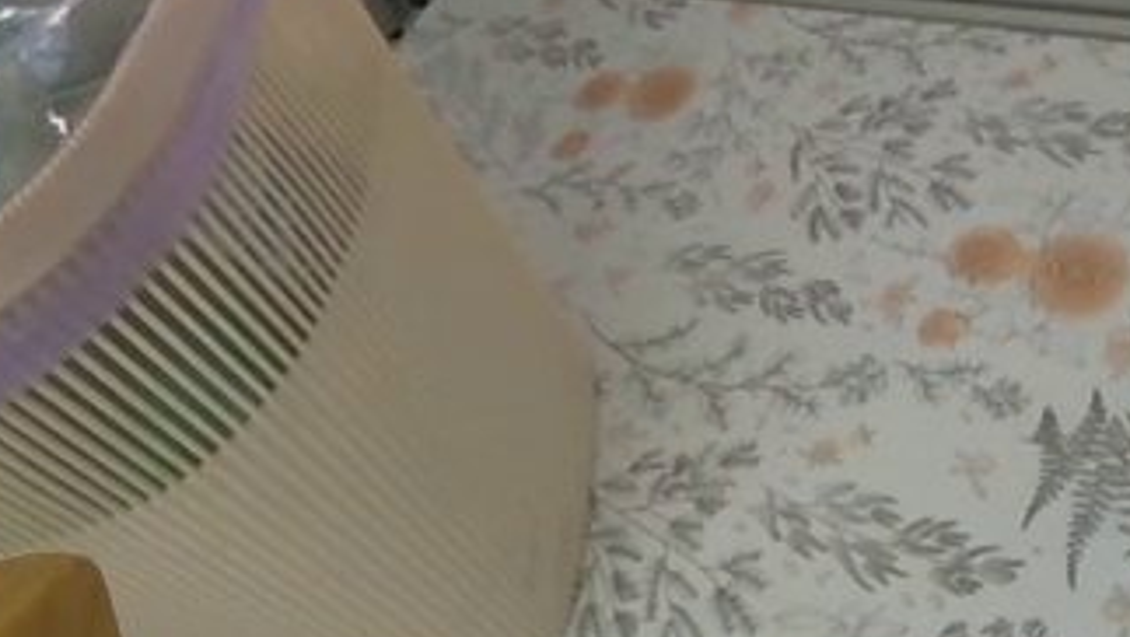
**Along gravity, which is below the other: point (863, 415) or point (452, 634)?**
Point (863, 415)

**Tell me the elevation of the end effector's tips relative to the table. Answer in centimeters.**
~37.3 cm

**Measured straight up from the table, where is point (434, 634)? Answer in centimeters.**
~6.0 cm

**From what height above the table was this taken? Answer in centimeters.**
~45.5 cm

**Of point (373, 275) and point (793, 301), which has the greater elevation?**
Point (373, 275)

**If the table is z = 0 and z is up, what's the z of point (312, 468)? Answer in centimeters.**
~15.9 cm

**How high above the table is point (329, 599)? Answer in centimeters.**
~10.9 cm

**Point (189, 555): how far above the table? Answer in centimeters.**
~16.2 cm

